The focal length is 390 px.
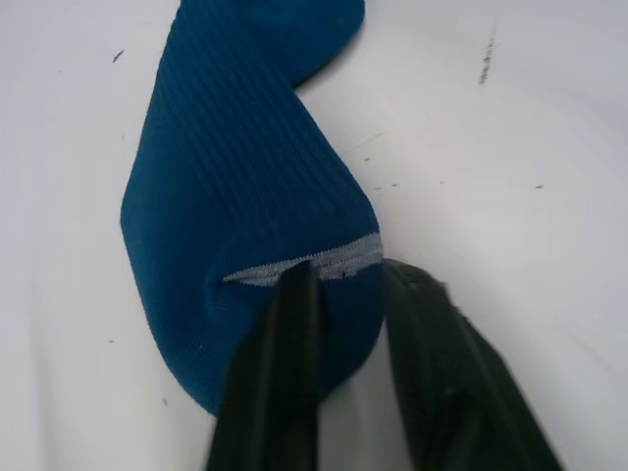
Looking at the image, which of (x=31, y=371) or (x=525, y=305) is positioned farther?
(x=31, y=371)

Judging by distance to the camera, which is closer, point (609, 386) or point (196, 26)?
point (609, 386)

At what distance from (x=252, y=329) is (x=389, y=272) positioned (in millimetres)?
33

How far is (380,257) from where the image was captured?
0.10m

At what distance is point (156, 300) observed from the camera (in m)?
0.11

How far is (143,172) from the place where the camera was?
11.8cm

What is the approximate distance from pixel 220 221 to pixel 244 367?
0.05 meters

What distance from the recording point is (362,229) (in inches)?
3.90

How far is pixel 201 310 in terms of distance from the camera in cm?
10.4

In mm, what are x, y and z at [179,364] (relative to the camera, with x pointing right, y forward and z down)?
(-35, 101, 34)

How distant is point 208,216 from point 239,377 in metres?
0.05

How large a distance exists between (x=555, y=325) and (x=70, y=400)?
0.452 feet

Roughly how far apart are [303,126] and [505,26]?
0.08 metres

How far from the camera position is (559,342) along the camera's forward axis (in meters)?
0.09

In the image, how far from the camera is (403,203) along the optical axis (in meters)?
0.11

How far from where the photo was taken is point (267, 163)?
10.4 centimetres

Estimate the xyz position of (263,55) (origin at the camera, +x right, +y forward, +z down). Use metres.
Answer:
(-0.014, 0.109, -0.051)

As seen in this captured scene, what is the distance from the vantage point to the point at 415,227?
10.6 centimetres

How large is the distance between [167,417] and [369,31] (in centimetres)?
14.2

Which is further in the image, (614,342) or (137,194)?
(137,194)

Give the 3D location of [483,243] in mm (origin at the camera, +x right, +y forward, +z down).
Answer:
(45, 103, 2)
